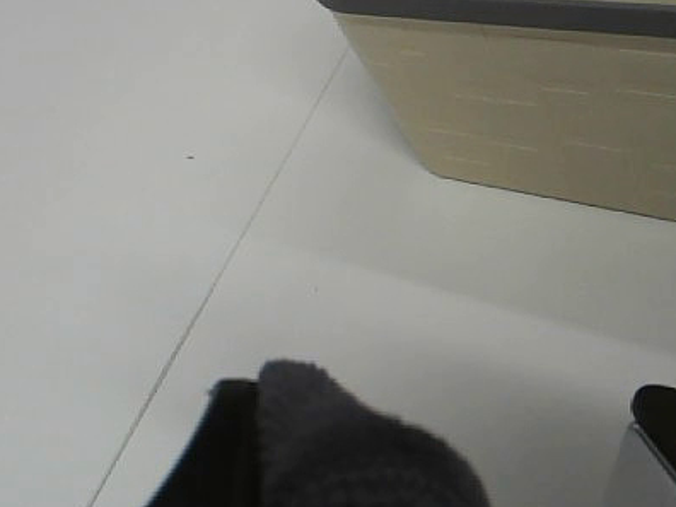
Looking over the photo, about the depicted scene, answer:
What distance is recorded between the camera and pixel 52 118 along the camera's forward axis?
0.85 m

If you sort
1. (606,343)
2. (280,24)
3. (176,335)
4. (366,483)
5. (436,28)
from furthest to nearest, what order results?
(280,24) > (176,335) > (606,343) > (436,28) > (366,483)

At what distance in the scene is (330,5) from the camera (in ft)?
1.60

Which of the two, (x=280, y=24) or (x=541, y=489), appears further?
(x=280, y=24)

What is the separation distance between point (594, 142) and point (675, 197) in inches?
2.60

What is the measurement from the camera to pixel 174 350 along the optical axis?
65.3cm

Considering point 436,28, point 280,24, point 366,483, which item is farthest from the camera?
point 280,24

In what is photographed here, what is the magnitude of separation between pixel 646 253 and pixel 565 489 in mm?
161

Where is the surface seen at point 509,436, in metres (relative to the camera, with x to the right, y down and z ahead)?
(0.104, 0.111, 0.534)

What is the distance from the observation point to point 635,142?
491mm

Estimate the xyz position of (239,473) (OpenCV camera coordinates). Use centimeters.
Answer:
(-1.1, 2.3, 9.1)

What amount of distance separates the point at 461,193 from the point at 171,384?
0.26 metres

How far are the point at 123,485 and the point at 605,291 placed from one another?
359mm

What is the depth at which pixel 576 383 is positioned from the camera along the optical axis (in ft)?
1.76

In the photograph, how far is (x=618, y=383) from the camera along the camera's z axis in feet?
1.73

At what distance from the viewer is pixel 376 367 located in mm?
588

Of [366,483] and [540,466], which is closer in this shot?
[366,483]

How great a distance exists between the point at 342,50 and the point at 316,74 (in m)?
0.03

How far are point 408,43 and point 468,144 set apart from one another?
109 mm

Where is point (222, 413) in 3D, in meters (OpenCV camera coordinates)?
(-0.014, 0.020, 0.104)

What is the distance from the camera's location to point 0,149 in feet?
2.81

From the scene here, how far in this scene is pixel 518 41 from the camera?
446 millimetres
